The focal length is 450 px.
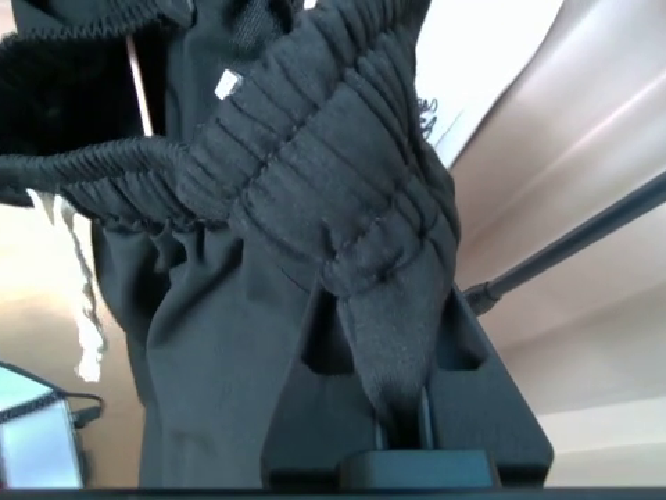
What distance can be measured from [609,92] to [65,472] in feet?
3.327

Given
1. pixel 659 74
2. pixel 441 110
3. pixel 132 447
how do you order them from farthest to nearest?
pixel 132 447 > pixel 441 110 > pixel 659 74

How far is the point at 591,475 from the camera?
72.3 centimetres

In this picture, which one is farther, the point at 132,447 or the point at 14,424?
the point at 132,447

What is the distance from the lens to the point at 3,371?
31.04 inches

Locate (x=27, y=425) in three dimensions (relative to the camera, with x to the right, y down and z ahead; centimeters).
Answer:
(-51.8, 29.8, 76.0)

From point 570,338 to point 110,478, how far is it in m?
0.959

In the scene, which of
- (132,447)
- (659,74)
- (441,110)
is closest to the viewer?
(659,74)

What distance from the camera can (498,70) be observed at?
599mm

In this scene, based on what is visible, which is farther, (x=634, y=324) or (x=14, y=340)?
(x=14, y=340)

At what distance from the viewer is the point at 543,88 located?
1.967 ft

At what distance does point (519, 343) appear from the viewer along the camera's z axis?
829 mm

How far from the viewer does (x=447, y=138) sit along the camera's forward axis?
0.707 metres

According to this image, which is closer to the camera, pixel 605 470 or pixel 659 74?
pixel 659 74

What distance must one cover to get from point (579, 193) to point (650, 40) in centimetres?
20.5

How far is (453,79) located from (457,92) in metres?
0.020

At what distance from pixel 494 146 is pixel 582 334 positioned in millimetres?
325

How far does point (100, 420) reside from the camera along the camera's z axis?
1.004m

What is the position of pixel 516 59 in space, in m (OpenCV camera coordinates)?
(0.245, -0.254, 0.585)

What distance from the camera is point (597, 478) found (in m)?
0.710

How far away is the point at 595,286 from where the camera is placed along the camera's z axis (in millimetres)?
669

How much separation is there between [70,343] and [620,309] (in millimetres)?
1129

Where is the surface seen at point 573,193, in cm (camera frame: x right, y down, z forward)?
(35.3, -8.2, 64.3)
